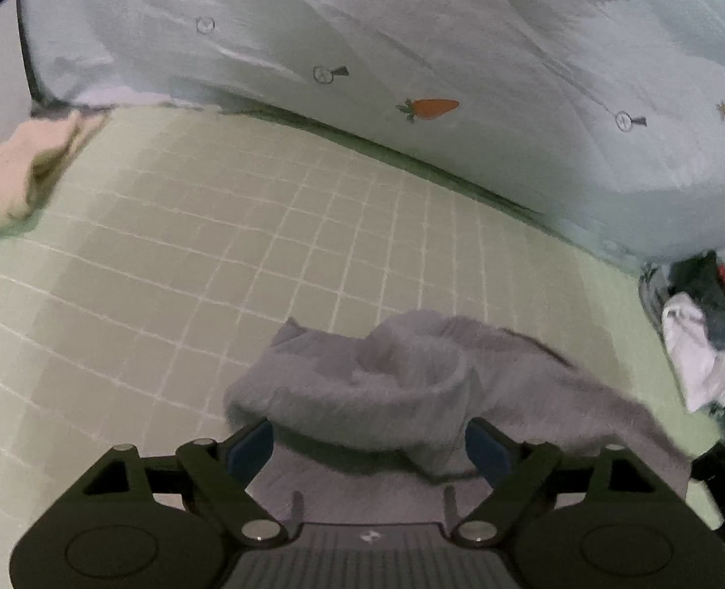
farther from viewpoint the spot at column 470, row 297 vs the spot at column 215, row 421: the spot at column 470, row 297
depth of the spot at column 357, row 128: 0.48 m
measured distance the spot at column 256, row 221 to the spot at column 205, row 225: 0.05 m
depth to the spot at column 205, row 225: 0.35 m
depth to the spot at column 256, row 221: 0.37 m
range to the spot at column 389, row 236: 0.41 m
